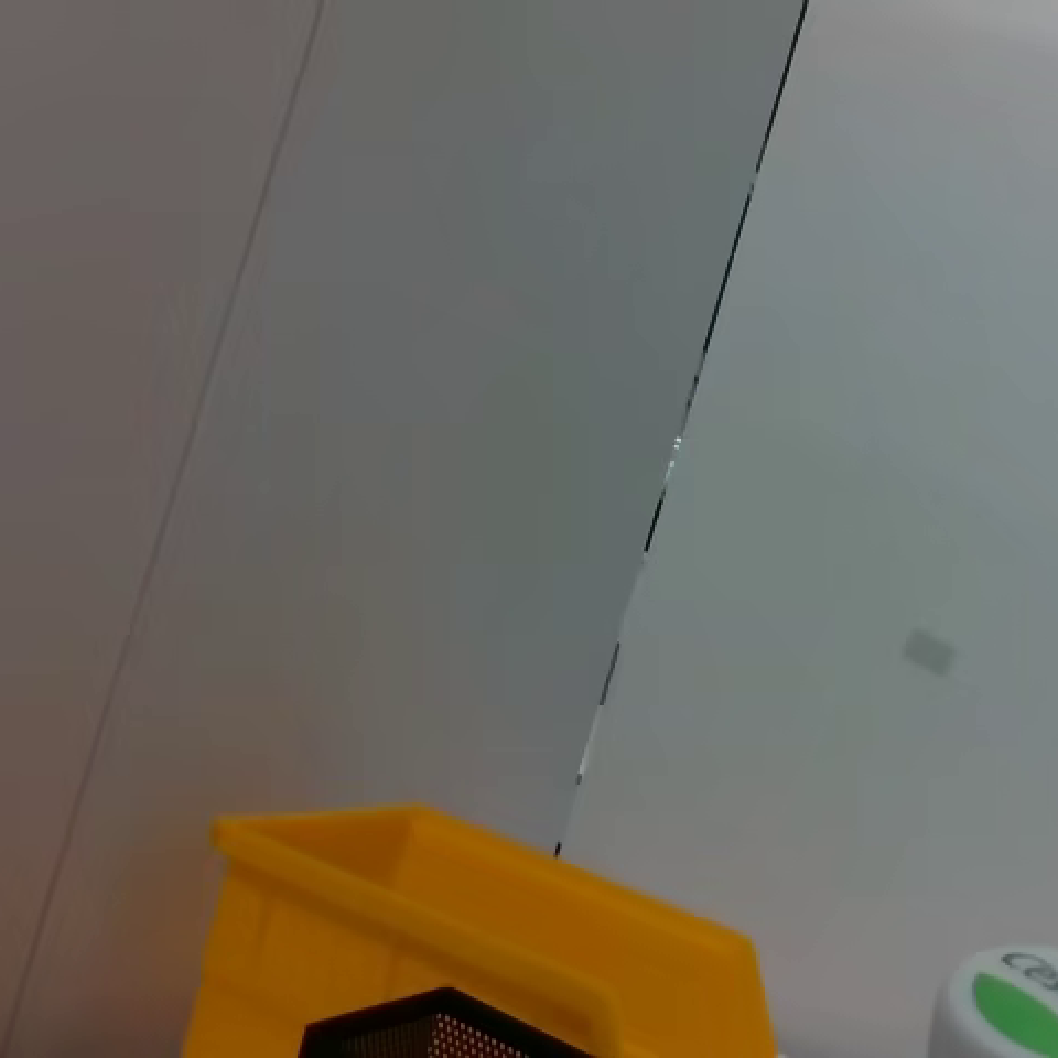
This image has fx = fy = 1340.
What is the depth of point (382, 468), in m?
0.630
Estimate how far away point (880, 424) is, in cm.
85.5
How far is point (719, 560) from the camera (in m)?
0.873
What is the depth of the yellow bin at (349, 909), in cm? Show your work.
True size ≈ 20.8 cm
Edge pixels: (212, 932), (730, 932)
Apparent size = 730 - 212 = 518 px
Depth = focal length * true size / apparent size = 1340 * 20.8 / 518 = 53.8 cm
